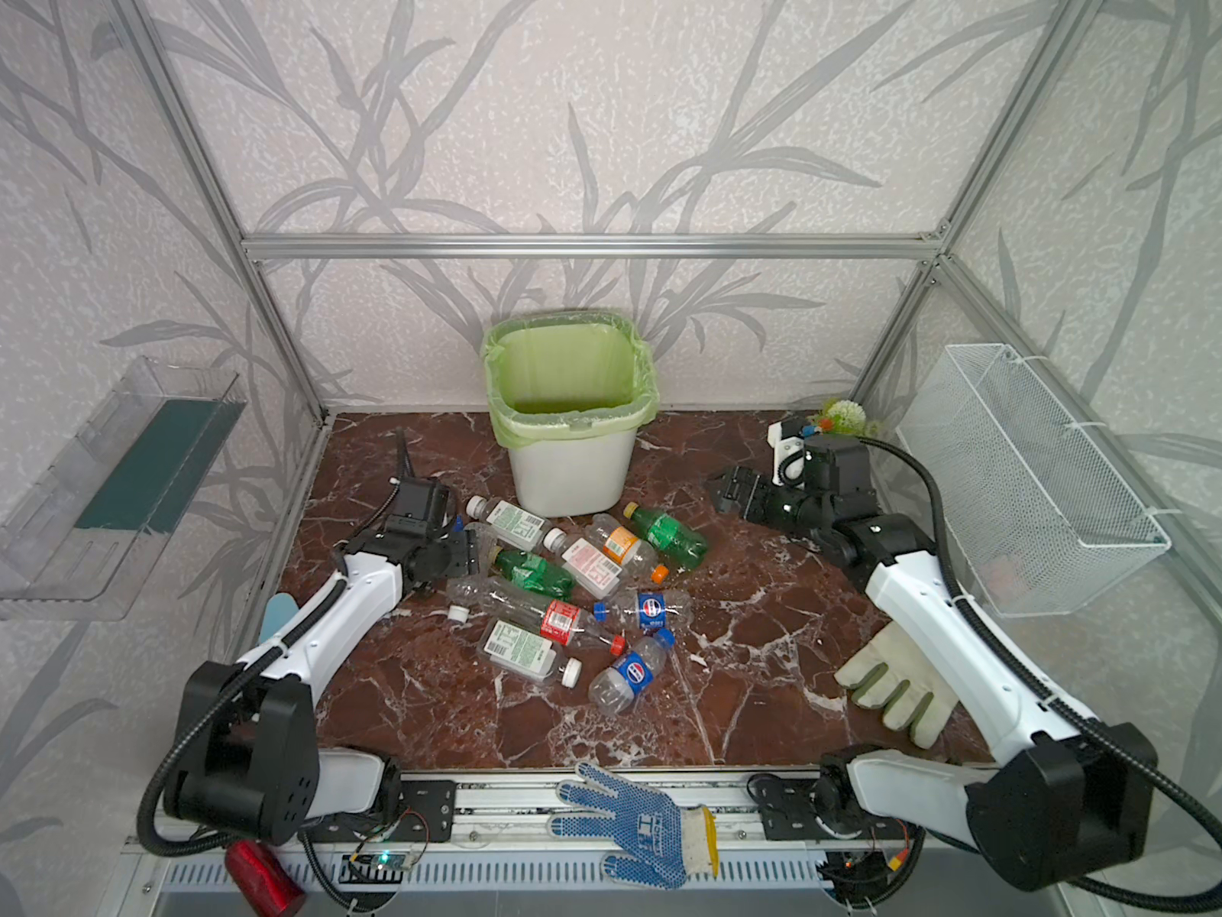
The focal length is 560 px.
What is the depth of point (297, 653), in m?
0.47
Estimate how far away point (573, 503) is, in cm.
104.5
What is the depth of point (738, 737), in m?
0.82
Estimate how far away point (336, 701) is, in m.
0.85
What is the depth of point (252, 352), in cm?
104.3
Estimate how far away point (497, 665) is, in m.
0.87
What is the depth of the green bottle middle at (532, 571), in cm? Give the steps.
Endpoints: (492, 551), (572, 591)
True size ~ 16.0 cm
Size in the image = sqrt((572 - 492)**2 + (591 - 551)**2) = 89 px
Depth = focal length * true size / size in the image = 560 * 16.0 / 89 = 100.7 cm
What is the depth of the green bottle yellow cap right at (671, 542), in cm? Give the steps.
Endpoints: (635, 523), (707, 560)
True size ~ 13.7 cm
Size in the image = sqrt((707 - 635)**2 + (560 - 523)**2) = 81 px
Depth = focal length * true size / size in the image = 560 * 13.7 / 81 = 94.7 cm
